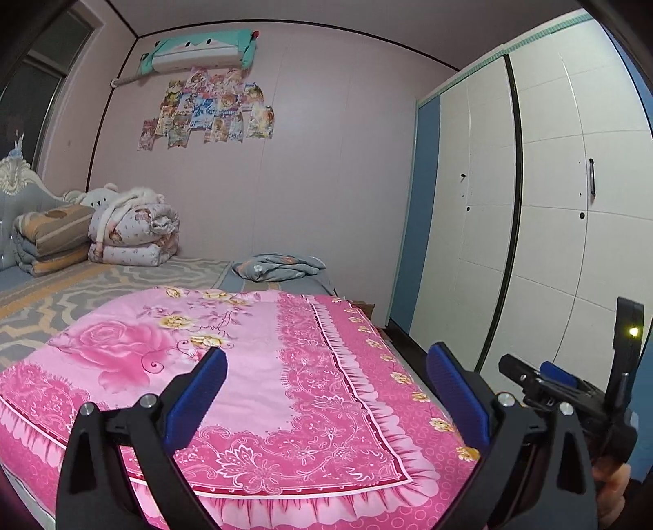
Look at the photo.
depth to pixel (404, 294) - 1.9 m
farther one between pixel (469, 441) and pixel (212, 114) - pixel (212, 114)
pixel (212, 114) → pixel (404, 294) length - 2.1 m
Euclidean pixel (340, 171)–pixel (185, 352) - 1.7 m
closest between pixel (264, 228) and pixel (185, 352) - pixel (185, 352)
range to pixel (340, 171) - 1.8 m
